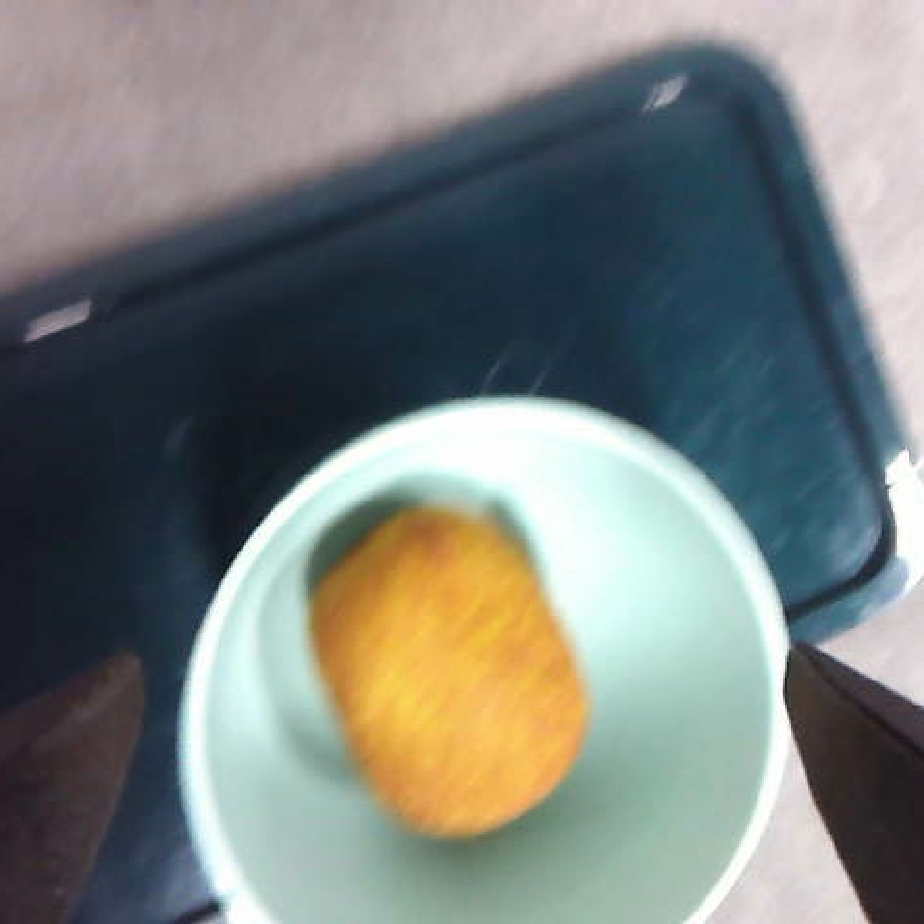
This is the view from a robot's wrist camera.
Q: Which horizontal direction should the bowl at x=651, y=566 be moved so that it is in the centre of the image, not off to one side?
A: left
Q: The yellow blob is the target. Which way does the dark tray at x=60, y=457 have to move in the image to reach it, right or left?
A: right
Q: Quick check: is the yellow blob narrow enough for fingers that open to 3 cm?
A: no
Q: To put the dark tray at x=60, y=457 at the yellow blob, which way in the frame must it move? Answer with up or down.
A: down
